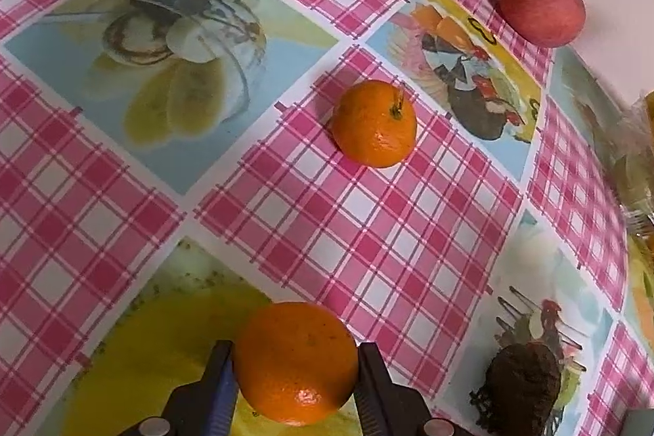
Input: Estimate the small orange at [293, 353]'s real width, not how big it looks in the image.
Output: approx. 0.03 m
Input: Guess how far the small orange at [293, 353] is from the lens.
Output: approx. 0.10 m
